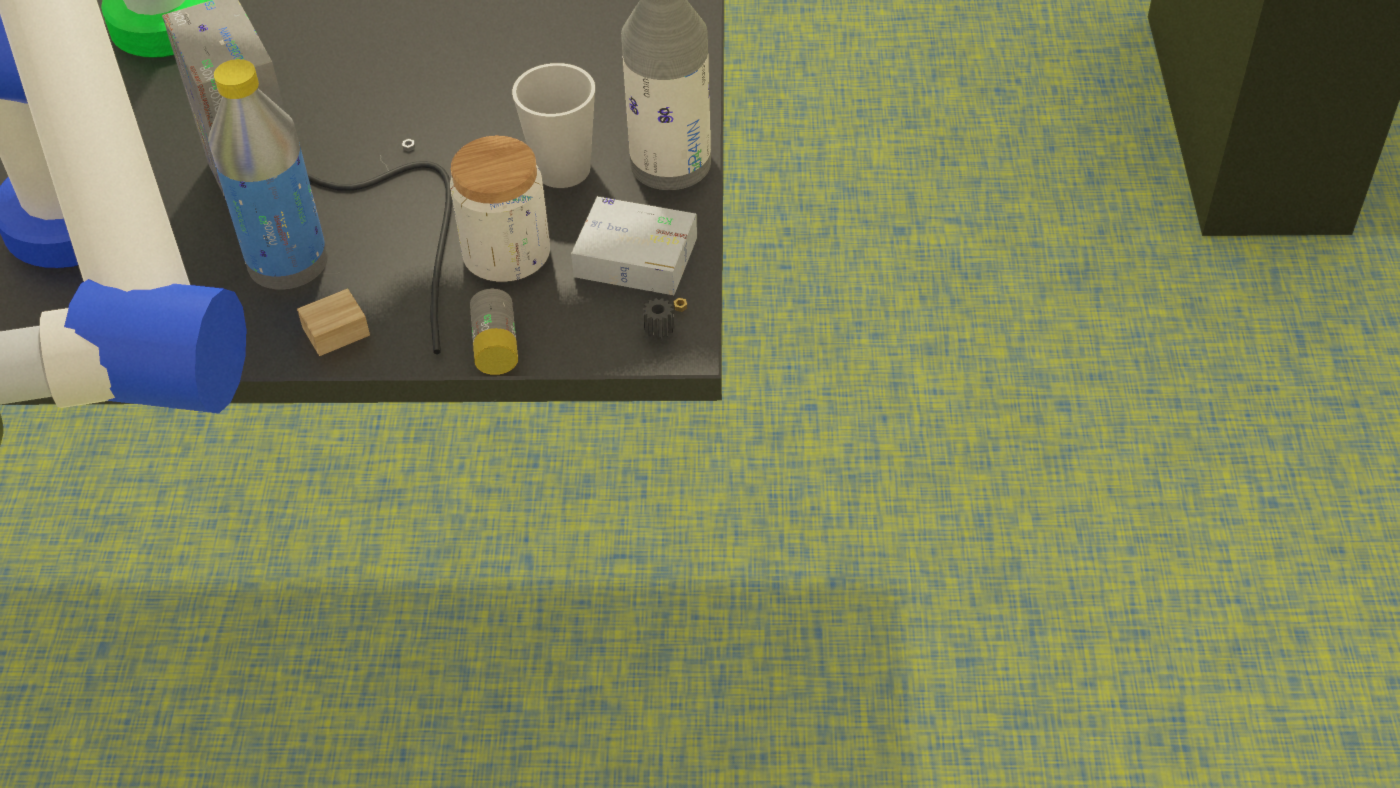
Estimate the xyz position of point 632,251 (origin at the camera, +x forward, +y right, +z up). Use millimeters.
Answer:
(1397, -53, 113)

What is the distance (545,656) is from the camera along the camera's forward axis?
2.01 m

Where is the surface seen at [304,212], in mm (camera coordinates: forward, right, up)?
(1379, -309, 142)

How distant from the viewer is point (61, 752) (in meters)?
1.95

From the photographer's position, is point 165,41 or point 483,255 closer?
point 483,255

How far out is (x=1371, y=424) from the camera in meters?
2.21

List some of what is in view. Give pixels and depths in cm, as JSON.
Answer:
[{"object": "battery", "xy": [493, 331], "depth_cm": 133.8}]

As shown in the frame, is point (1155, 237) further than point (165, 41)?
Yes

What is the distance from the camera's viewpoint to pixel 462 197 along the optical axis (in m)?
1.36

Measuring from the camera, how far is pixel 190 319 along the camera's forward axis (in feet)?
3.86

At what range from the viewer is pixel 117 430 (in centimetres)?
224.9

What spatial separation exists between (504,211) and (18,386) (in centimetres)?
37.6

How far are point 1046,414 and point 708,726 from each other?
0.62m

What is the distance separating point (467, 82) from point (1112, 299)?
109.4 centimetres

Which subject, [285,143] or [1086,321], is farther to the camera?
[1086,321]

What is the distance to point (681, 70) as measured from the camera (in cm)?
139.2

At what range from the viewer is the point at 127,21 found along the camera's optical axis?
1.60m

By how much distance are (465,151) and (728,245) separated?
1.09 meters
